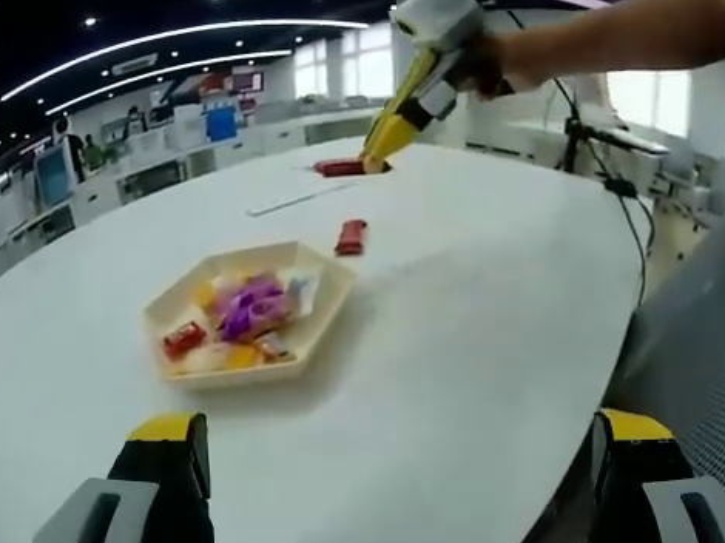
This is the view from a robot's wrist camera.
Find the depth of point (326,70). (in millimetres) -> It's about 5555 millimetres away.
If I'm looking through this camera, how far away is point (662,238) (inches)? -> About 73 inches.
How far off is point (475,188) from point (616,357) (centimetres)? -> About 48 centimetres.
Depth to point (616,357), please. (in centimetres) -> Around 22 centimetres.
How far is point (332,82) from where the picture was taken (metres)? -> Its depth is about 5.63 metres.
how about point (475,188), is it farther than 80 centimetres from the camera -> Nope
